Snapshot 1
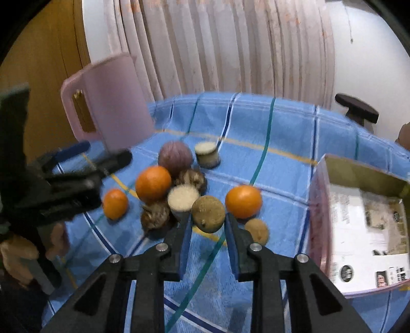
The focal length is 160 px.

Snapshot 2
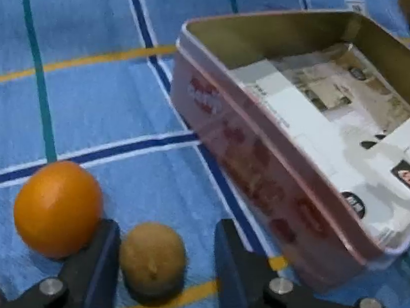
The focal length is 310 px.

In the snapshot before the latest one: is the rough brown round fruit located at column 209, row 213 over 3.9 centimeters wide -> no
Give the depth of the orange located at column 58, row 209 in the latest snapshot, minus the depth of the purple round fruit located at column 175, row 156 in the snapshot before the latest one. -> -8.9 centimeters
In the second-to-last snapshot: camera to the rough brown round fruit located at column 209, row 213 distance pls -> roughly 11.0 centimeters
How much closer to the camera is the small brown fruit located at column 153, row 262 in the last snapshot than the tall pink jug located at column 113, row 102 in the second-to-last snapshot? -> 15.2 centimeters
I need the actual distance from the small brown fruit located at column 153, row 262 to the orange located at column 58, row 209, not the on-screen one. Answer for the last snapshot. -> roughly 3.8 centimeters
